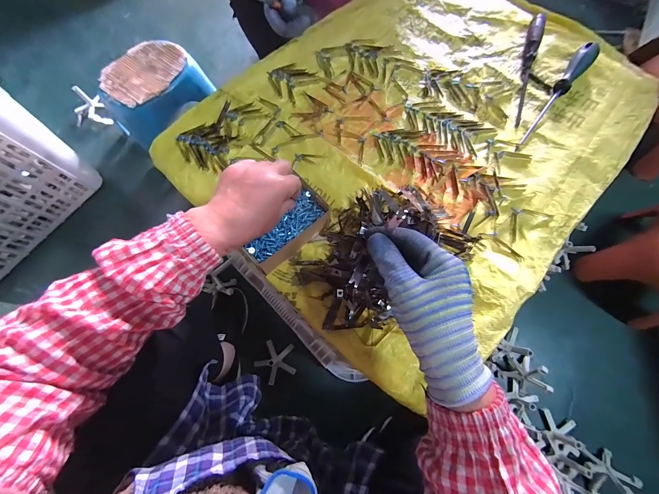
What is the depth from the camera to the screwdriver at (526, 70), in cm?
50.6
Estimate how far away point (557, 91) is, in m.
0.462
